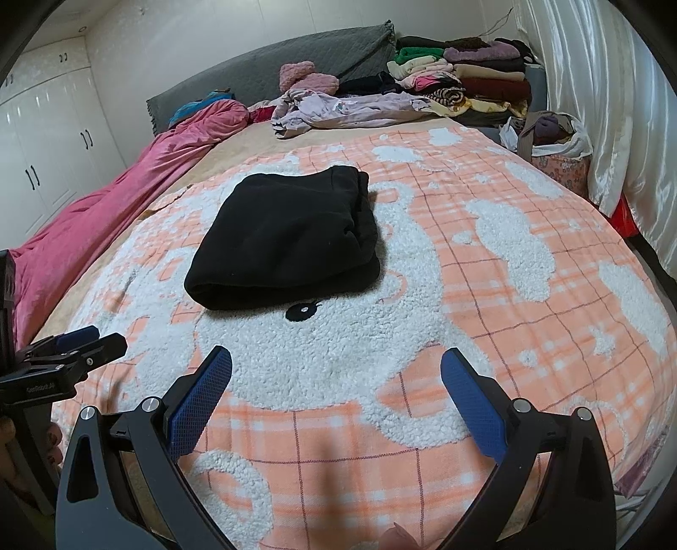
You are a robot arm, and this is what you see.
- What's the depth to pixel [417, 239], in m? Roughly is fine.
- 0.27 m
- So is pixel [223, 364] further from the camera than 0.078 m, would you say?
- yes
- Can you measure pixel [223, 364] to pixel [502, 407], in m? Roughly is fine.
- 0.11 m
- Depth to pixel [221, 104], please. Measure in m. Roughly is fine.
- 1.30 m
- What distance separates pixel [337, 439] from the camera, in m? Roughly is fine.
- 0.15 m
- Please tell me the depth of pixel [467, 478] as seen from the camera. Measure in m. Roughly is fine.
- 0.11 m
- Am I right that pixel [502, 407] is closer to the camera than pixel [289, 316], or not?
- yes
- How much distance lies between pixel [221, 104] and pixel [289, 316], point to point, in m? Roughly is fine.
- 1.74 m
